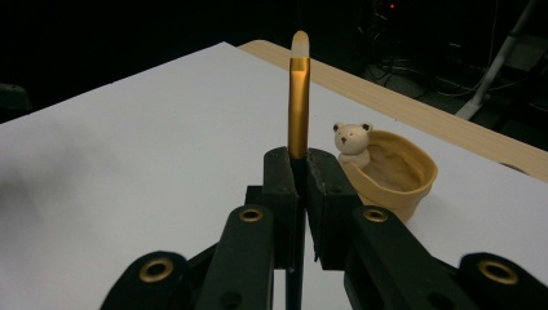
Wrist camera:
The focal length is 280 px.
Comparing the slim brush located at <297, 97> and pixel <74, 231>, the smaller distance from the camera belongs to the slim brush located at <297, 97>.
